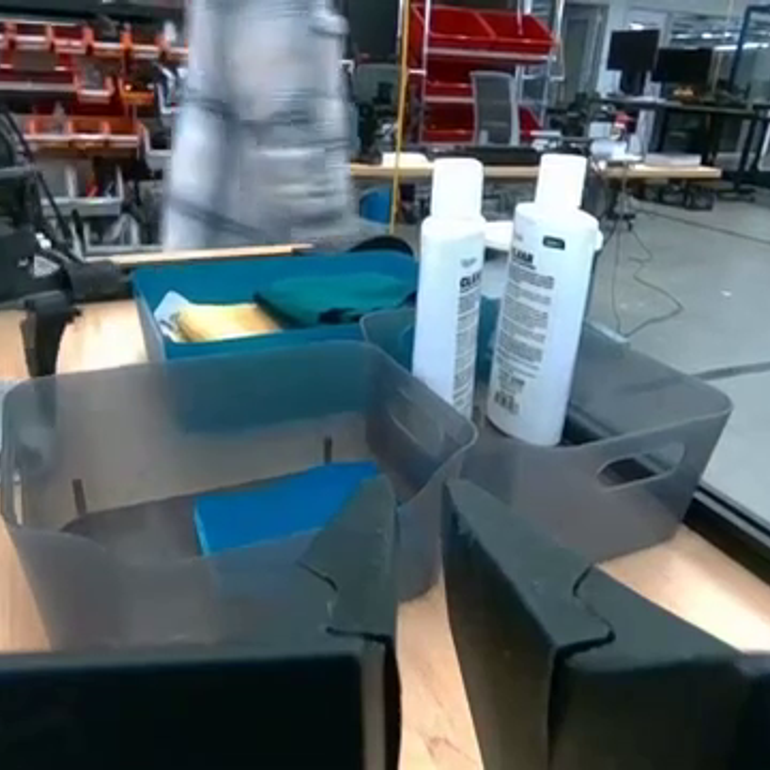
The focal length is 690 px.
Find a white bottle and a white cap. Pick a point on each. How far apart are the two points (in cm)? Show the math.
White bottle: pixel (557, 234), depth ≈ 40.6 cm
White cap: pixel (456, 182), depth ≈ 36.5 cm
Difference across the image ≈ 6.7 cm
Depth difference = 40.6 - 36.5 = 4.1 cm
Total distance = √(difference across the image² + depth difference²) = √(6.7² + 4.1²) = 7.9 cm
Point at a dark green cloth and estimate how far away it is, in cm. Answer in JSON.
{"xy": [309, 300], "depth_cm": 55.7}
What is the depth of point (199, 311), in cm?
57.8
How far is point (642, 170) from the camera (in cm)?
256.8
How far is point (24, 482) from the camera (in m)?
0.312
